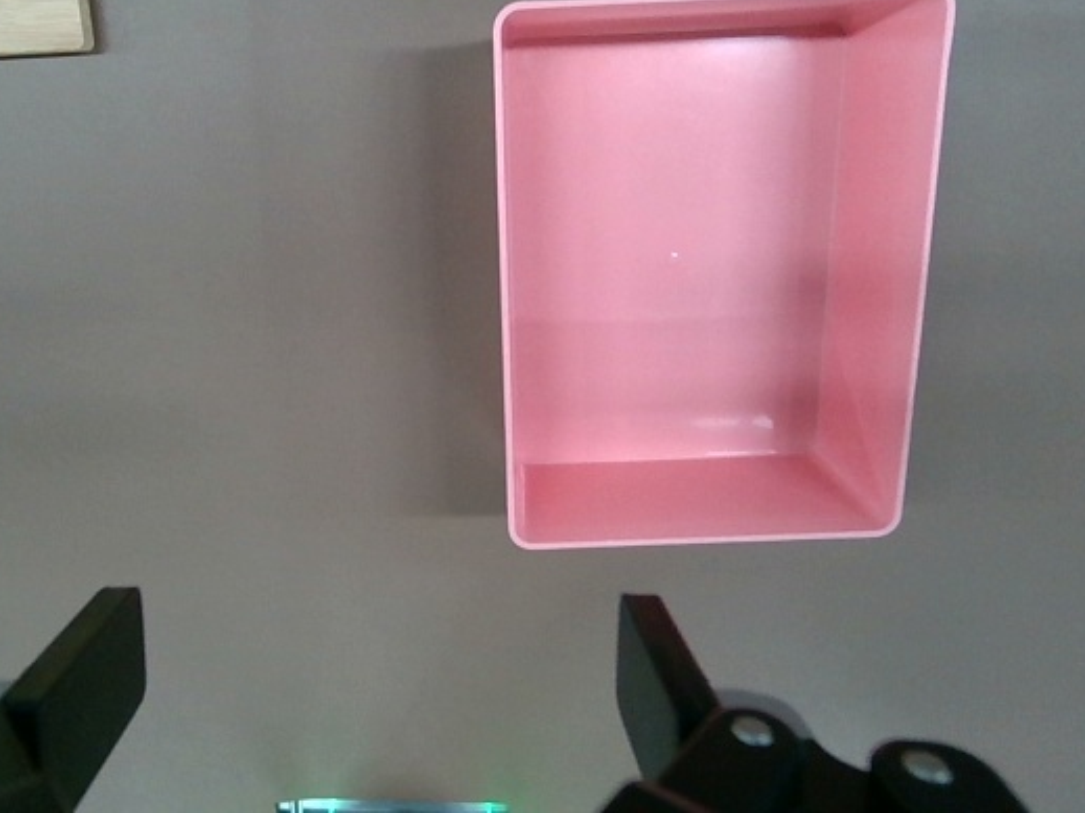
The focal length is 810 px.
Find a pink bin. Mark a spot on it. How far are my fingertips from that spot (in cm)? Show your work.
Where the fingertips would meet: at (389, 609), depth ≈ 16.4 cm
Pink bin: at (718, 159), depth ≈ 53.7 cm
Ahead = object depth - fingertip depth = 53.7 - 16.4 = 37.3 cm
Right of the fingertips ≈ 19.4 cm
Down from the fingertips ≈ -16.3 cm
Straight-line distance = √(ahead² + right² + down²) = √(37.3² + 19.4² + (-16.3)²) = 45.1 cm
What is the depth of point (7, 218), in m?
0.557
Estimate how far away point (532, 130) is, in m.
0.535
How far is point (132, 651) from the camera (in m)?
0.144
